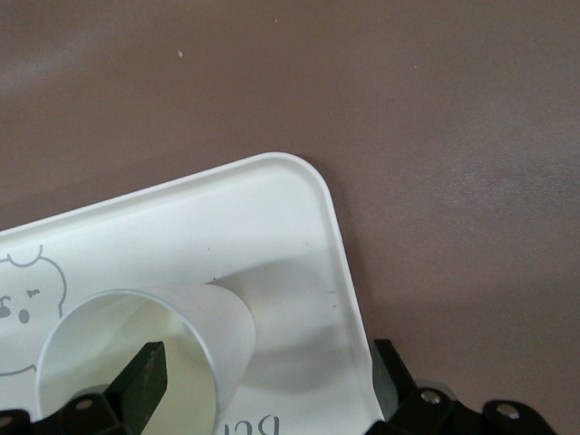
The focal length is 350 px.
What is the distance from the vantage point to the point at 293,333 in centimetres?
20.3

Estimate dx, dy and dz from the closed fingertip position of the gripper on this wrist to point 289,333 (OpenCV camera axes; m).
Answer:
(0.009, 0.007, 0.040)

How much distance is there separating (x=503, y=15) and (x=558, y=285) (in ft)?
0.491

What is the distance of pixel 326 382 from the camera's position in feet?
0.652

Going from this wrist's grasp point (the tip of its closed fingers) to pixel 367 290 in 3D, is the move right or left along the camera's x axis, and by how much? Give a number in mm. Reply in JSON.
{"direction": "right", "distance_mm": 54}

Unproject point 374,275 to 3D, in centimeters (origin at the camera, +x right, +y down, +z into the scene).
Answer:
(4.7, 3.2, 19.9)

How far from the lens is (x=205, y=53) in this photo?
0.221 m

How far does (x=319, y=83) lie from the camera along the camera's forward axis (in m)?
0.208

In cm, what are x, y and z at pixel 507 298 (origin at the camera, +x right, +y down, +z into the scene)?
(11.6, 4.3, 18.7)

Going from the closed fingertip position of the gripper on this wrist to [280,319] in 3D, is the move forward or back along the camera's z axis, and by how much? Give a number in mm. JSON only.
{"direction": "forward", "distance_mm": 41}

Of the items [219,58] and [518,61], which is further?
[219,58]

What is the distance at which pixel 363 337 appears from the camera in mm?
191

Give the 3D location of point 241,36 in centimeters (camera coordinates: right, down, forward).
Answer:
(-3.2, -11.4, 21.7)

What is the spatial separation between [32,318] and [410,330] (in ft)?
0.802

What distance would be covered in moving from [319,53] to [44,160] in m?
0.197

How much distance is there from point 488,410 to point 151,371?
0.115m

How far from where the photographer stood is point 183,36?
22.4 centimetres

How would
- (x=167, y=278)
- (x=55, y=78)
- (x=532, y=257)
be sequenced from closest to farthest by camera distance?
(x=532, y=257), (x=167, y=278), (x=55, y=78)

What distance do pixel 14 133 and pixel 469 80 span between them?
0.298 m

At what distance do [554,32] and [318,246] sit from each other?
17.2cm

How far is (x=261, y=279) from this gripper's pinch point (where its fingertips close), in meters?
0.050

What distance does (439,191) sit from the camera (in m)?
0.195

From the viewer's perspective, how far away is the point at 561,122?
0.607ft

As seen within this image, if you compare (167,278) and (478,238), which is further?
(167,278)

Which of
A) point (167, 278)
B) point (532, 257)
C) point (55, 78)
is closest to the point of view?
point (532, 257)

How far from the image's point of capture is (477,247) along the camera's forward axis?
19.0 centimetres
